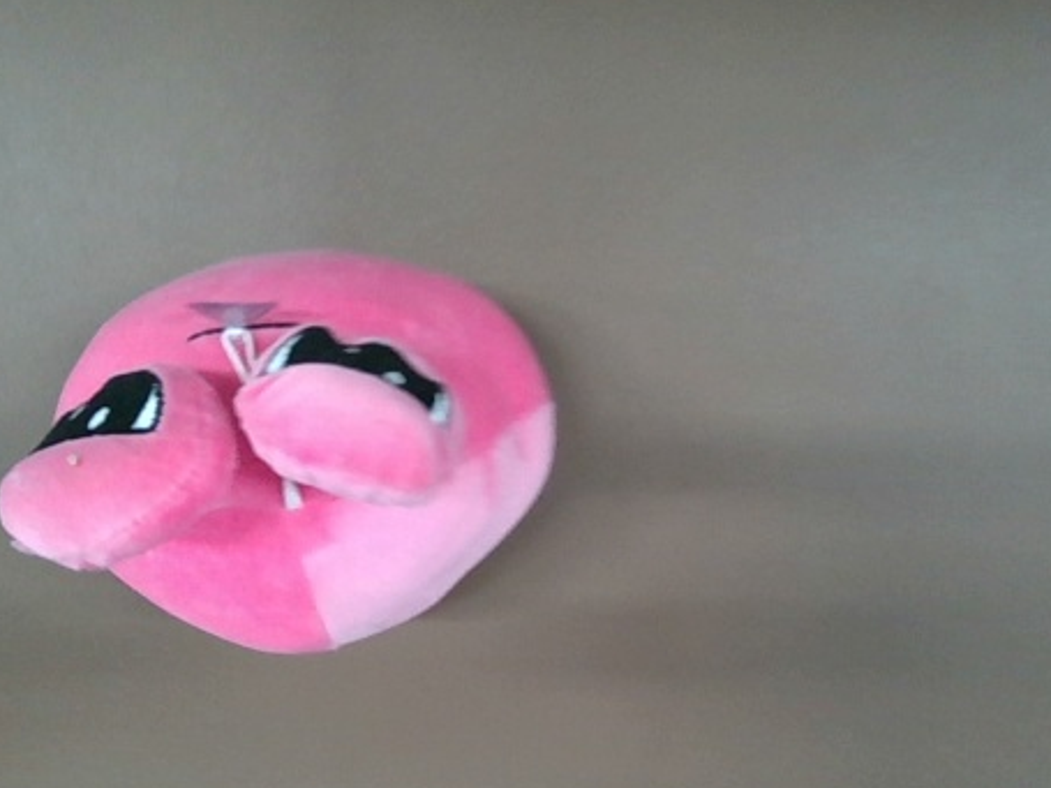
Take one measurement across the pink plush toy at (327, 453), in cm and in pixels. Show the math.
Actual size: about 15.4 cm
Edges: (88, 348), (507, 533)
Size in pixels = sqrt((507 - 88)^2 + (533 - 348)^2) = 458 px
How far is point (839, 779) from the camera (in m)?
0.46
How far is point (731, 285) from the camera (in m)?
0.40
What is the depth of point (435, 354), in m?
0.29
